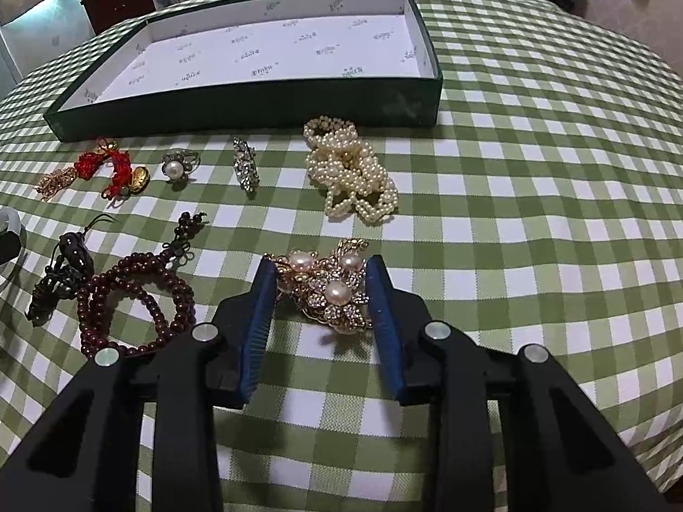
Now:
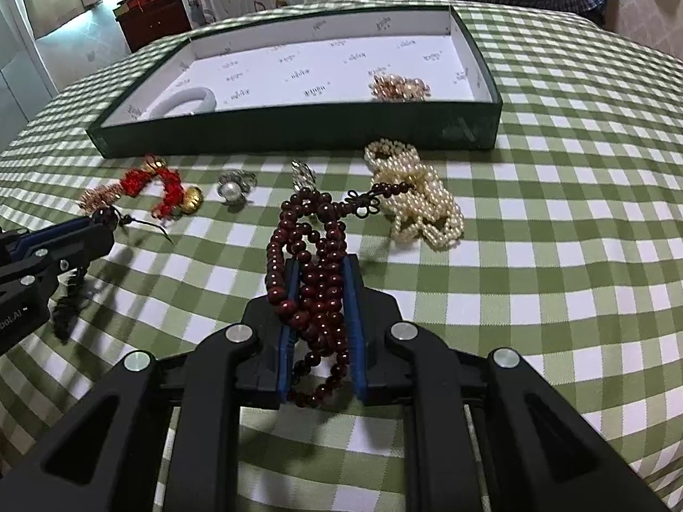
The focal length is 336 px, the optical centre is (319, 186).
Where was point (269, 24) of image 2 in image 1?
[224, 5]
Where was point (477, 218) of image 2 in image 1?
[413, 193]
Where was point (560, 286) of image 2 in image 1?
[499, 262]
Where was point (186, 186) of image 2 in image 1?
[134, 166]
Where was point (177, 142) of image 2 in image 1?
[128, 124]
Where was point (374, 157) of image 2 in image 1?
[313, 133]
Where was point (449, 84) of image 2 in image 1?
[398, 63]
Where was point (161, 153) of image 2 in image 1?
[113, 136]
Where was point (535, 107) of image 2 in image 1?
[484, 85]
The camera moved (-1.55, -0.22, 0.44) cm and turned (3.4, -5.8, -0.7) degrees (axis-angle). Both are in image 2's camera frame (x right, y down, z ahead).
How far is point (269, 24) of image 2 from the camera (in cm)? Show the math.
In image 1: (224, 5)
Lens distortion: too large to triangulate
Estimated depth ≈ 36.3 cm
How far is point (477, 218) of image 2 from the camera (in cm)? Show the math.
In image 1: (413, 193)
Lens distortion: too large to triangulate
Estimated depth ≈ 15.7 cm
